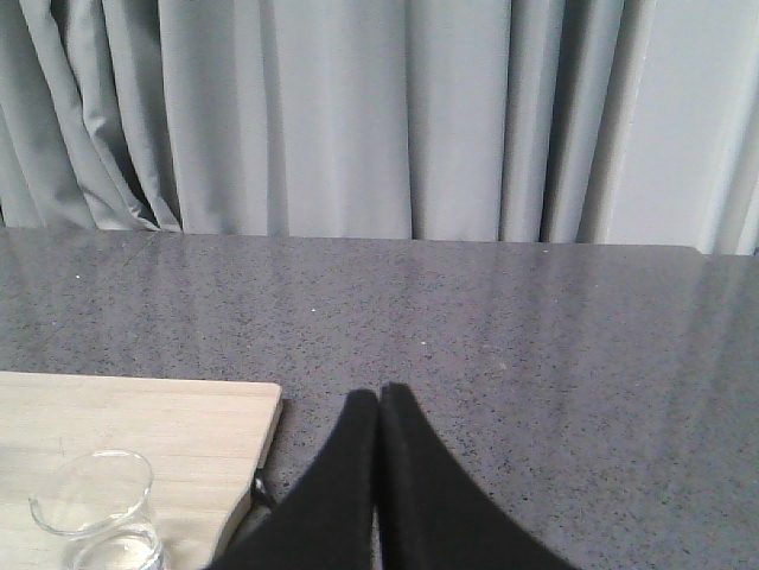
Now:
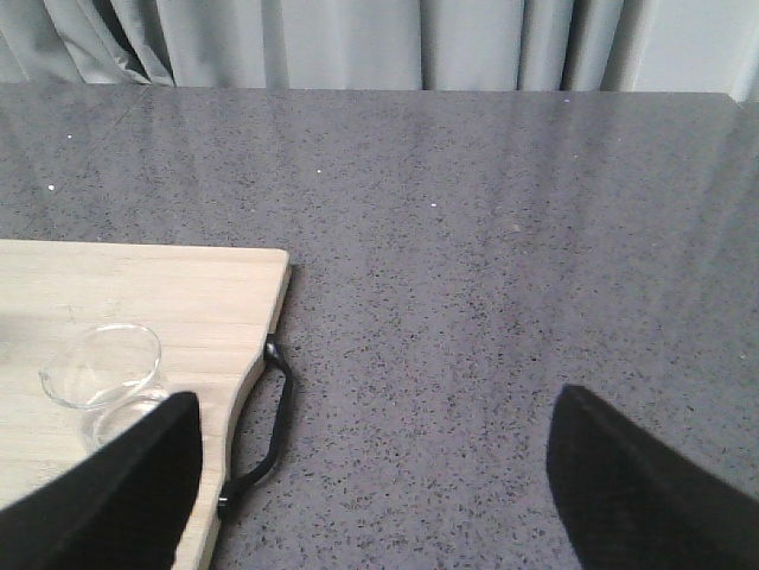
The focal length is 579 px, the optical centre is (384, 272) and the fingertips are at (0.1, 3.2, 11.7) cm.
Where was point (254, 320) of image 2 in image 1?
[243, 453]
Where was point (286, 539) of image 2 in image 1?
out of view
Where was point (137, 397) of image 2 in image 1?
[121, 530]
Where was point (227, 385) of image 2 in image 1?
[212, 521]
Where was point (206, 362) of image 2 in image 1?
[193, 496]
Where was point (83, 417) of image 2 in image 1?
[65, 550]
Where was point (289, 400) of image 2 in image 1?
[275, 538]
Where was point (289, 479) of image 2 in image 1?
out of view
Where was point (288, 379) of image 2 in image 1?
[275, 516]
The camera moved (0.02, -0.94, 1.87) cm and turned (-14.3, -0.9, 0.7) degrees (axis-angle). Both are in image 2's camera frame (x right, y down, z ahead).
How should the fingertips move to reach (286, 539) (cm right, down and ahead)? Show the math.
Same point in image 1: out of view, so can't triangulate
Depth by eye ≈ 27.6 cm
Right of the camera = (x - centre x) * depth / focal length = (286 - 384) * 27.6 / 579 = -4.7 cm
Down from the camera = (y - centre y) * depth / focal length = (539 - 272) * 27.6 / 579 = 12.7 cm
From the fingertips = (right, down, depth) - fingertips = (-4.7, 12.7, 27.6) - (0.1, 3.2, 11.7) = (-4.8, 9.5, 15.9) cm
If I closed now, would that point be between the fingertips? no
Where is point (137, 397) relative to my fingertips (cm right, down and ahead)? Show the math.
Same point in image 1: (121, 530)
Lens distortion: small, but the point shifts too little to triangulate reliably
Depth by eye ≈ 30.5 cm
Right of the camera = (x - centre x) * depth / focal length = (137 - 384) * 30.5 / 579 = -13.0 cm
Down from the camera = (y - centre y) * depth / focal length = (397 - 272) * 30.5 / 579 = 6.6 cm
From the fingertips = (right, down, depth) - fingertips = (-13.0, 6.6, 30.5) - (0.1, 3.2, 11.7) = (-13.1, 3.4, 18.8) cm
If I closed now, would that point be between the fingertips? no
